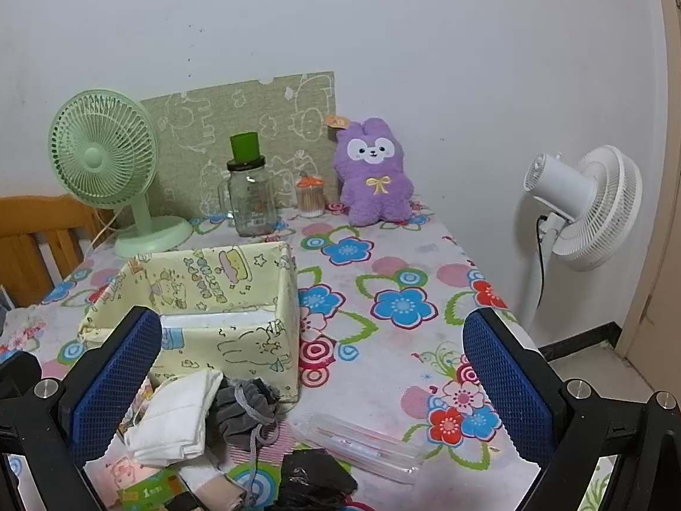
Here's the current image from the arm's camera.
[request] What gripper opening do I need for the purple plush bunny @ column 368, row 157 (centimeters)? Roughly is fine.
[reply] 12 cm
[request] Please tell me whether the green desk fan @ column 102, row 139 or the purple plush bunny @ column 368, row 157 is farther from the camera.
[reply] the purple plush bunny
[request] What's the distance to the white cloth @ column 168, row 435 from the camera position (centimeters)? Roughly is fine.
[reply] 21 cm
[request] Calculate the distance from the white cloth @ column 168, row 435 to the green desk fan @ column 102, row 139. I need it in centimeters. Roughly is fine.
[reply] 48 cm
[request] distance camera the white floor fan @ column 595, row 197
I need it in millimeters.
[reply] 588 mm
